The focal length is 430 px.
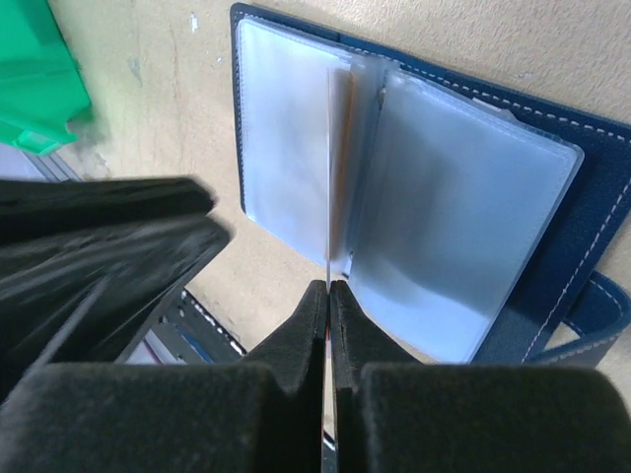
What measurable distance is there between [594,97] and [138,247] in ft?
0.410

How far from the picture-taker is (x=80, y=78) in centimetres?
35.0

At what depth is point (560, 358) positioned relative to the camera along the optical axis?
0.107 m

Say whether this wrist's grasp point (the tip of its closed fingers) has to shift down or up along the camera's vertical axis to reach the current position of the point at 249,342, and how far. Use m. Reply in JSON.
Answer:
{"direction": "down", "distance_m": 0.062}

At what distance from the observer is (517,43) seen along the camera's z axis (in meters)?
0.110

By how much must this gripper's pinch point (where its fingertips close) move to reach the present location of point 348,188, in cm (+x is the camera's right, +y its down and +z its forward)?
(0.8, -3.6, 1.4)

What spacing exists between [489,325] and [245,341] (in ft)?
0.742

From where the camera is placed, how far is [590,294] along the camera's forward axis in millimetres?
118

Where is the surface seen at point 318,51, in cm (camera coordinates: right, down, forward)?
(0.1, -6.3, 14.6)

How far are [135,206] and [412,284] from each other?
3.87 inches

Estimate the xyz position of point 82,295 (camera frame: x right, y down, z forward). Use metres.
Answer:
(-0.065, 0.016, 0.121)

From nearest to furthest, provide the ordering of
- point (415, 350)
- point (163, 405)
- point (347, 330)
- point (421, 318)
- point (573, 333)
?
point (163, 405) → point (347, 330) → point (573, 333) → point (421, 318) → point (415, 350)

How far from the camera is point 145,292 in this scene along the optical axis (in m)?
0.133

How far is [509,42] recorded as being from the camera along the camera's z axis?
0.112 meters

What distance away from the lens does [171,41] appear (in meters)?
0.232

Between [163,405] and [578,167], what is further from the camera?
[578,167]

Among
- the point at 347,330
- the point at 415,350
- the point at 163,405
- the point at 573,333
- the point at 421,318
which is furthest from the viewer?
the point at 415,350

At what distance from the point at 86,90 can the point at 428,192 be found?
327 mm

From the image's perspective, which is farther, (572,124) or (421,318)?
(421,318)

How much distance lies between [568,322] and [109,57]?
0.311 meters

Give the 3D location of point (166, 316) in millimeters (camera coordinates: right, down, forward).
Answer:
(-147, 80, 428)

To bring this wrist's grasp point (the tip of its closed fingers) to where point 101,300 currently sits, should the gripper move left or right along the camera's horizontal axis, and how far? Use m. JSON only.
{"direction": "left", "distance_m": 0.066}

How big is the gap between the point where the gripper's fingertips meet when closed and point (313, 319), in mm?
47

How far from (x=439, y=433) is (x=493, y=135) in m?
0.099

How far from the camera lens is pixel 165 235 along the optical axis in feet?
0.407

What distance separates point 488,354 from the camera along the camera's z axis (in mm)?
147

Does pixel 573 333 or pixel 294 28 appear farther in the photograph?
pixel 294 28
